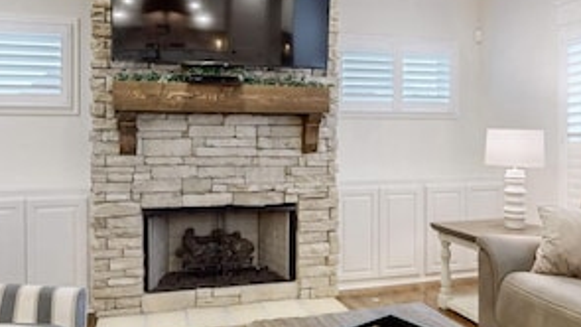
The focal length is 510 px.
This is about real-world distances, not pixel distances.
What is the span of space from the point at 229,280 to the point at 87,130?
5.15ft

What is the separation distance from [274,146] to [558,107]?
2220mm

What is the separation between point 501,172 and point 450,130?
1.94 ft

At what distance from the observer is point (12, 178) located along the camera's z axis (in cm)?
370

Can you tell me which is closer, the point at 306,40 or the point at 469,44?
the point at 306,40

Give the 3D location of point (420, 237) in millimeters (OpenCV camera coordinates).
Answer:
(1107, 618, 4384)

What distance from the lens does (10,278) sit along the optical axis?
3.47 metres

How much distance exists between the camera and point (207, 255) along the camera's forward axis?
3869 millimetres

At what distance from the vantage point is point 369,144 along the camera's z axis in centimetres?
454

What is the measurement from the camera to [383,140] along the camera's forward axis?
4.56 meters

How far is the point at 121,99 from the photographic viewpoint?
10.5 ft

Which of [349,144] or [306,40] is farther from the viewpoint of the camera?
[349,144]

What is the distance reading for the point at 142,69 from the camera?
3.48 metres

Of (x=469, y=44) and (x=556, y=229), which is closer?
(x=556, y=229)

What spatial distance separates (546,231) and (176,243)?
8.28 ft

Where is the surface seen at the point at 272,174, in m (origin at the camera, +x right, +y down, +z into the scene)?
(-0.14, 0.07, 3.76)

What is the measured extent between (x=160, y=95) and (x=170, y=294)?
1404 millimetres

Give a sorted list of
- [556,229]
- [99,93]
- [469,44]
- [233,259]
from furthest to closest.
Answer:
[469,44]
[233,259]
[99,93]
[556,229]

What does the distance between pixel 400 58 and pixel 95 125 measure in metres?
2.70

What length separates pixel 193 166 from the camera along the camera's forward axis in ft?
11.8

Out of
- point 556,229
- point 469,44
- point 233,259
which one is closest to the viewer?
point 556,229

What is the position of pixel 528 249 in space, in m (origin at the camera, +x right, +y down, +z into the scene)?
(1.32, 0.47, 2.86)

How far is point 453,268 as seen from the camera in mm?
4562
